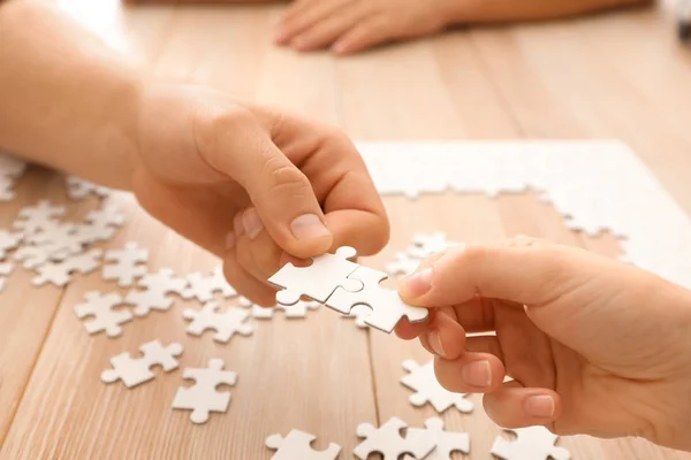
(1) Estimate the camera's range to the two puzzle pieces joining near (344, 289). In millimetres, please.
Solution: Around 450 mm.
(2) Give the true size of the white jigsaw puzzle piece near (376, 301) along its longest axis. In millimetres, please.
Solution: Around 36 mm long.
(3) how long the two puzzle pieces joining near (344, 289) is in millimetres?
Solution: around 61 mm
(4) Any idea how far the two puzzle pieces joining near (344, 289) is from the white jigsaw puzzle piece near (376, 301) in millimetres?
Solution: Best guess: 16 mm.
